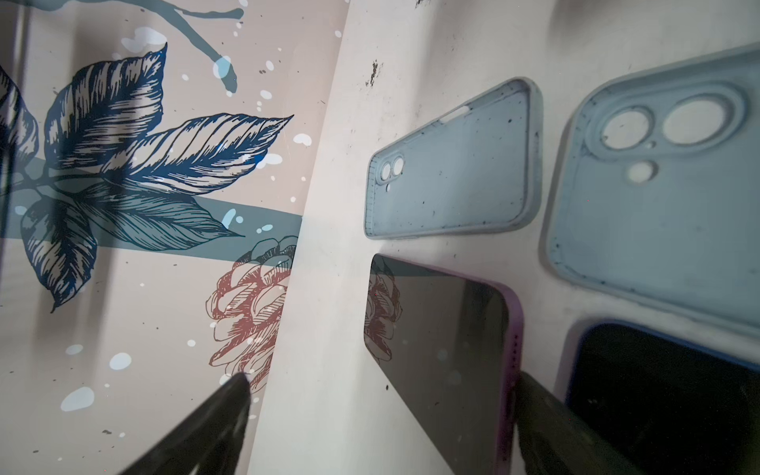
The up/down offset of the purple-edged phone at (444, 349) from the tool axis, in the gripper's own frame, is 3.4 cm down.
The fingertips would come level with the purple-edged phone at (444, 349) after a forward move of 4.3 cm.
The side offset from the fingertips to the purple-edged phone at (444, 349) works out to 3.7 cm to the right.
